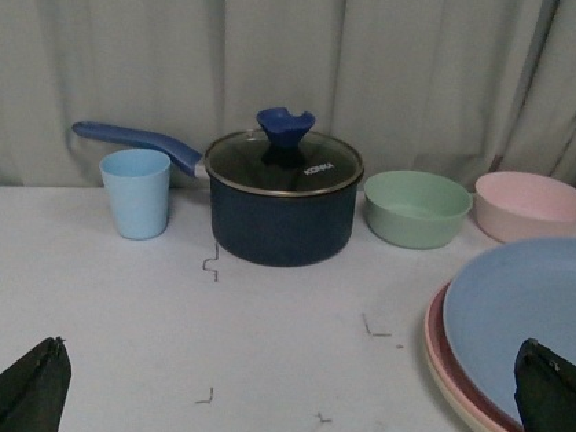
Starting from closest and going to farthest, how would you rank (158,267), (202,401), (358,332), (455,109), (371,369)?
1. (202,401)
2. (371,369)
3. (358,332)
4. (158,267)
5. (455,109)

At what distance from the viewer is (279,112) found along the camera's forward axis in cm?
57.8

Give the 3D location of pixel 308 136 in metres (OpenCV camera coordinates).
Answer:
(0.022, -0.090, 0.632)

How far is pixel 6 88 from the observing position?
59.6cm

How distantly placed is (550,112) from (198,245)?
1.424 ft

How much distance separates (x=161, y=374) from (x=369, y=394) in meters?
0.165

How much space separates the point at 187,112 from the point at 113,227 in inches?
6.31

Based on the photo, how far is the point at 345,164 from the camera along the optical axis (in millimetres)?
581

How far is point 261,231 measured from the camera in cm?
55.2

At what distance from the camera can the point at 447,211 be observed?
65.7cm

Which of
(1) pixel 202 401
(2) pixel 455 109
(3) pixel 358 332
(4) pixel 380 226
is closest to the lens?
(1) pixel 202 401

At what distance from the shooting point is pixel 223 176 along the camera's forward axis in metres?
0.551

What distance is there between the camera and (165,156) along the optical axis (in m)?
0.606

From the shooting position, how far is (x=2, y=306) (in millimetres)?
493

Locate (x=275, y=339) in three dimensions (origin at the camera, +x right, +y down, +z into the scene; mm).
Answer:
(-11, 108, 480)

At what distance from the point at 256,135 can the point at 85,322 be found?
0.283 metres

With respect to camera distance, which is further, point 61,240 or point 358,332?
point 61,240

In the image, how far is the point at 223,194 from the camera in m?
0.555

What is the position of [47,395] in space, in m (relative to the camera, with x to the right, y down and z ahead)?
(-0.040, 0.030, 0.087)

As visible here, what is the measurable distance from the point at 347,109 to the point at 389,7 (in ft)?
0.390

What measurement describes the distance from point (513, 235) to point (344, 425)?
0.333 m

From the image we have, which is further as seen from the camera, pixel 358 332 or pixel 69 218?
pixel 69 218

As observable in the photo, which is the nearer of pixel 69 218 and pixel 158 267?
pixel 158 267
